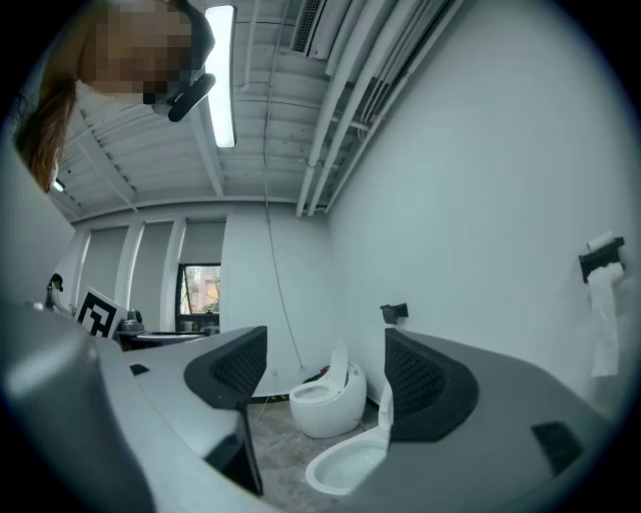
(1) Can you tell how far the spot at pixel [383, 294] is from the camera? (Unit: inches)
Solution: 45.9 inches
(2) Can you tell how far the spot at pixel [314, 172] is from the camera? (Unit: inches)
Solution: 74.2 inches
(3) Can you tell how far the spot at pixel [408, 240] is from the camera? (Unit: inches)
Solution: 36.6 inches
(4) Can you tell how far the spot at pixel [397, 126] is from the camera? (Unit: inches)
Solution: 35.1 inches
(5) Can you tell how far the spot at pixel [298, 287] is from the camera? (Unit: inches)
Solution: 75.3 inches
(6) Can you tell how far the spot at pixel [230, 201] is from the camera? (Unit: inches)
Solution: 80.7 inches
